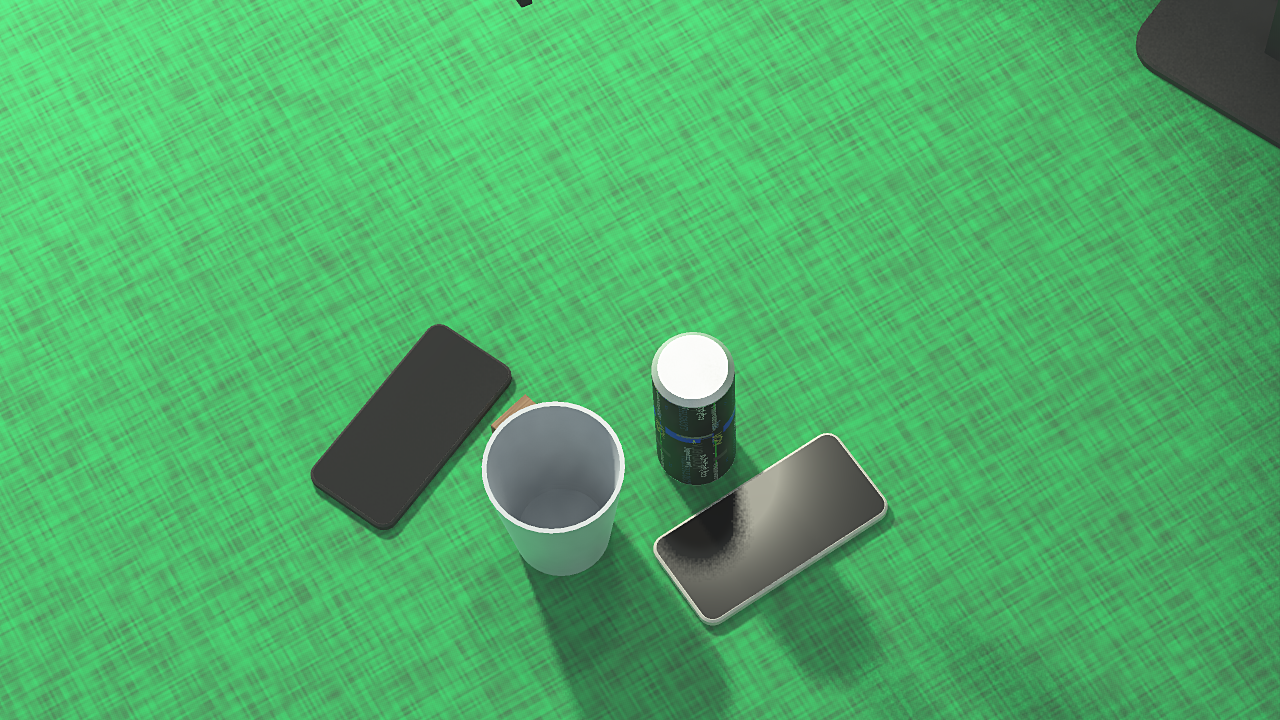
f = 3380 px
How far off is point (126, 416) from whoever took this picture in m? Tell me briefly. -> The depth of point (126, 416) is 2.29m.
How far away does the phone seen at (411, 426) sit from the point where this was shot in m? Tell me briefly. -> The phone seen at (411, 426) has a depth from the camera of 2.28m.
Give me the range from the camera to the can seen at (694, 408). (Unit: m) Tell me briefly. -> The range from the camera to the can seen at (694, 408) is 2.14m.
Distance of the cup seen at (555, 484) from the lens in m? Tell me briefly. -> The cup seen at (555, 484) has a depth from the camera of 2.25m.
